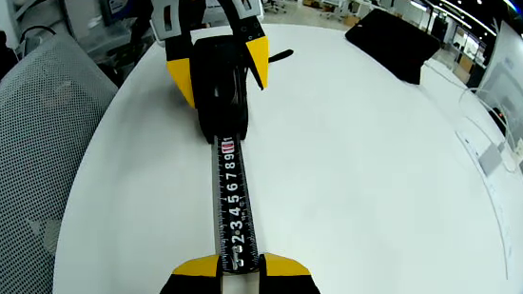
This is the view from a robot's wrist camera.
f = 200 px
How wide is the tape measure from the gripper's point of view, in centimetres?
2.3

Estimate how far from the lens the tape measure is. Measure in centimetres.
11.4

